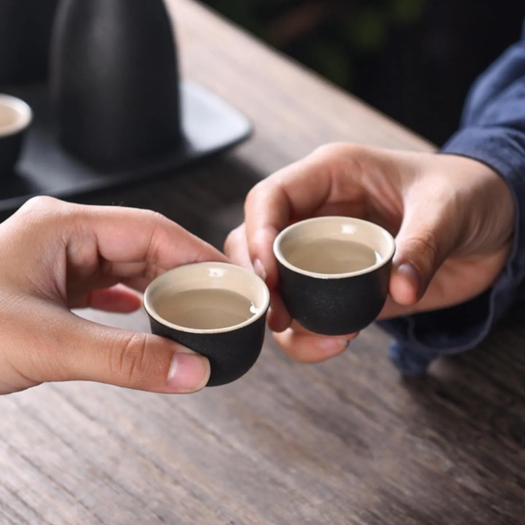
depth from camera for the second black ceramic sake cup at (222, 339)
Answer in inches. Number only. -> 19.4
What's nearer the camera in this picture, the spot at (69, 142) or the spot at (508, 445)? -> spot at (508, 445)
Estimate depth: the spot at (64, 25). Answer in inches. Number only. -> 28.3
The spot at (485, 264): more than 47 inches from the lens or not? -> No.
